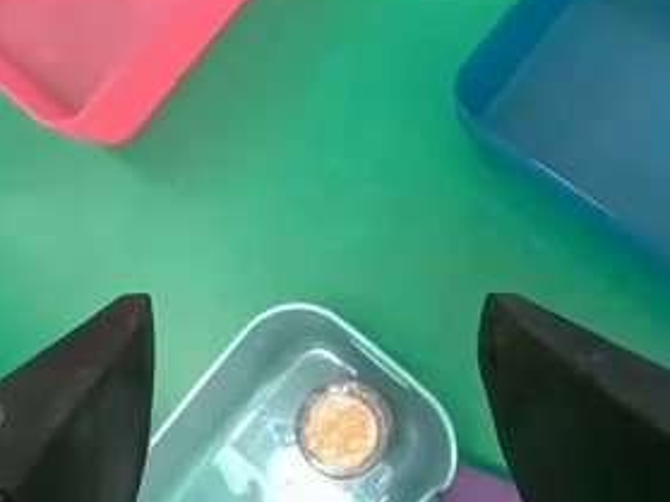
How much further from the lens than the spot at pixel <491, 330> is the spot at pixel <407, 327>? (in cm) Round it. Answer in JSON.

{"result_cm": 29}

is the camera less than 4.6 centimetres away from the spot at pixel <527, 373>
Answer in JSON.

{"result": false}

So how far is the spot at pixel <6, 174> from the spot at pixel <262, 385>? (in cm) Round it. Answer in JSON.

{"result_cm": 20}

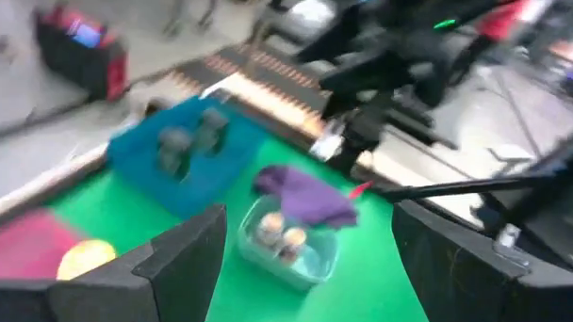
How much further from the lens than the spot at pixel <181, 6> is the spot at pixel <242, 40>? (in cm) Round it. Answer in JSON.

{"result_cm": 60}

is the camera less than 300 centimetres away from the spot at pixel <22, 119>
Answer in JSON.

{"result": true}

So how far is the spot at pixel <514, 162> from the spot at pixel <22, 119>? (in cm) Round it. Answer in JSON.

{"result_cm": 258}

